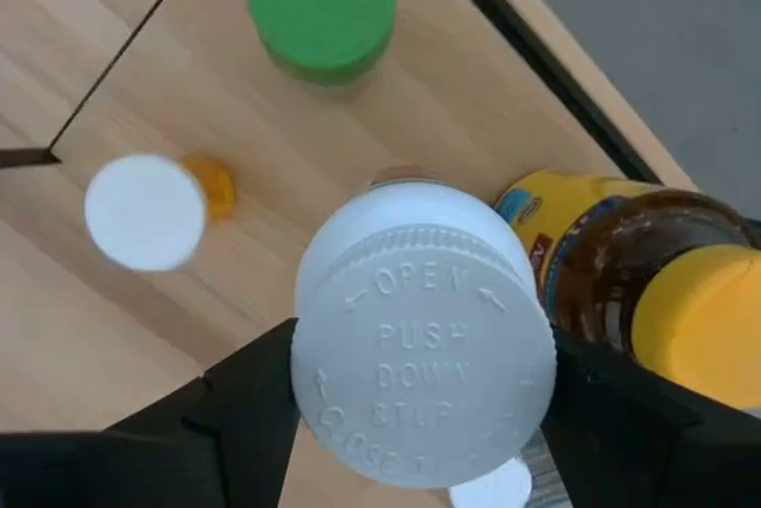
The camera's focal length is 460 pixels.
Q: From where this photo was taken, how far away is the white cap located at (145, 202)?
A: Roughly 6.8 inches
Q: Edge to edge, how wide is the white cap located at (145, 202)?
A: Roughly 1.8 inches
